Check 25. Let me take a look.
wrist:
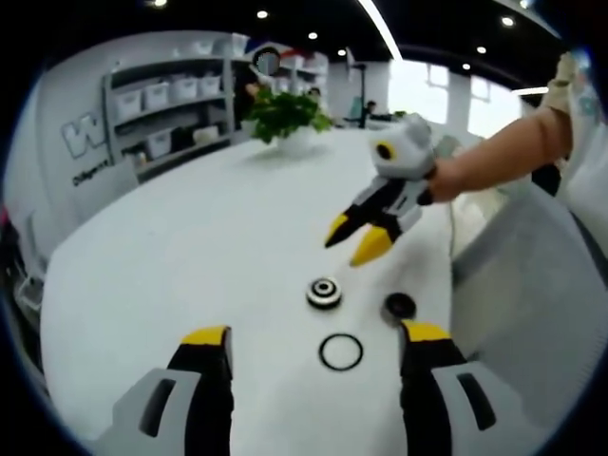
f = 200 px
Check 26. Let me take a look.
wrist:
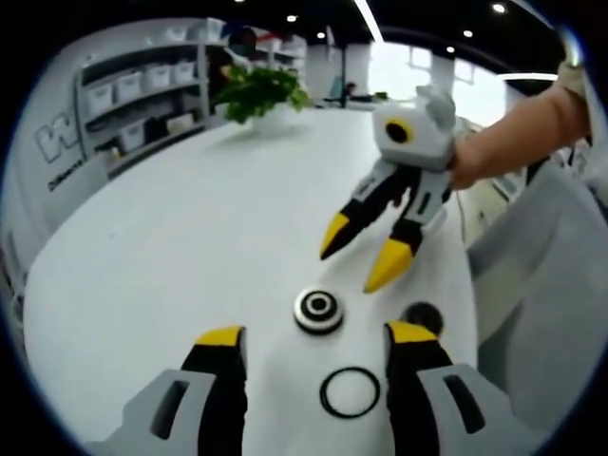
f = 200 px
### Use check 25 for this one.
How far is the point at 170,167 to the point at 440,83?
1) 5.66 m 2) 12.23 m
1

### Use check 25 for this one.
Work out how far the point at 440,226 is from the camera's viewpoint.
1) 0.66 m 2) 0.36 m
2

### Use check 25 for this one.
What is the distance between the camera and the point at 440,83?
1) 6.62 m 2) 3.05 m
2

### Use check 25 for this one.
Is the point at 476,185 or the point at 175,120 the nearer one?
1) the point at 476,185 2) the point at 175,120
1

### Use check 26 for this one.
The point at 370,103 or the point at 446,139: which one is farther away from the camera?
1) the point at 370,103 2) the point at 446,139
1

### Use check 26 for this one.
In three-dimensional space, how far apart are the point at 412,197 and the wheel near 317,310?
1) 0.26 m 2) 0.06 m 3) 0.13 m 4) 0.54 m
3

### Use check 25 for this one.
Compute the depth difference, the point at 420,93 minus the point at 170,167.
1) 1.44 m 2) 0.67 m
1

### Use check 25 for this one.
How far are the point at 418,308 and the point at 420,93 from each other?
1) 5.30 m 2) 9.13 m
1

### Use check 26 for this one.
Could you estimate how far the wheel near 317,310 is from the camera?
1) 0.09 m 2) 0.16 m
2

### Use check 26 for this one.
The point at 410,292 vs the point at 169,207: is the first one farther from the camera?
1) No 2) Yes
1

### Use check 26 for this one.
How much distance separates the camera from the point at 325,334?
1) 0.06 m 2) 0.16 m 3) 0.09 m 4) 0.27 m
2

